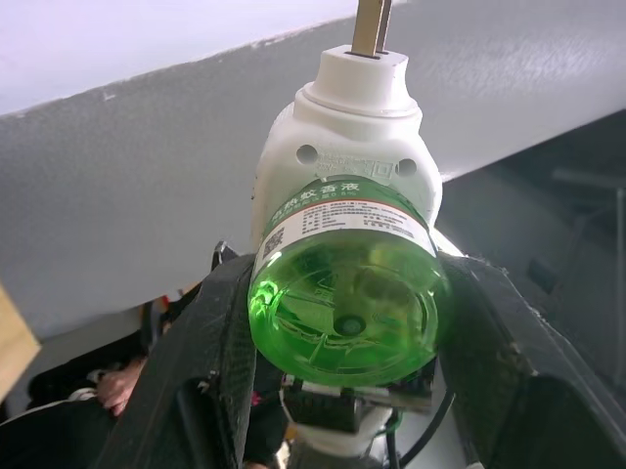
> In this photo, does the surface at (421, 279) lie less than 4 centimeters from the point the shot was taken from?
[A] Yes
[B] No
B
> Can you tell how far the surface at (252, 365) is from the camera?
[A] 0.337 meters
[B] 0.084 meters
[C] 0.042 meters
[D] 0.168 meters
B
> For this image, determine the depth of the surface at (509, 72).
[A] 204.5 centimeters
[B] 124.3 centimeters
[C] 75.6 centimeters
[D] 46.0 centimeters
C
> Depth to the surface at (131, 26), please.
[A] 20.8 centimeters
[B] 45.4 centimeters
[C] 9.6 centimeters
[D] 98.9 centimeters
B
